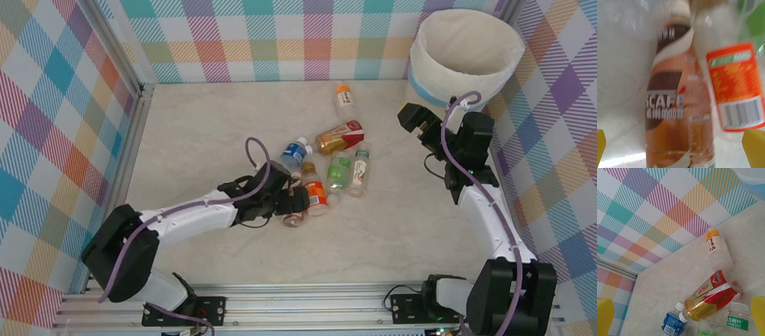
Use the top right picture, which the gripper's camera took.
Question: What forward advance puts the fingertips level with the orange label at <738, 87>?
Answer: 3.4 centimetres

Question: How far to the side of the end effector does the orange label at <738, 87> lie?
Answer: Right: 5.4 centimetres

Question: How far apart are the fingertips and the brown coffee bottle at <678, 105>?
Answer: 2.1 centimetres

